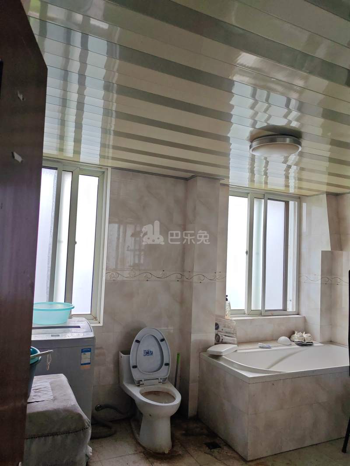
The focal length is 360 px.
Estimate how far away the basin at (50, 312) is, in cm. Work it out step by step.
Edges: (33, 308), (73, 308)
Physical size ≈ 29.4 cm
Apparent size = 73 - 33 = 40 px
Distance = focal length · physical size / apparent size = 360 · 29.4 / 40 = 264.6 cm
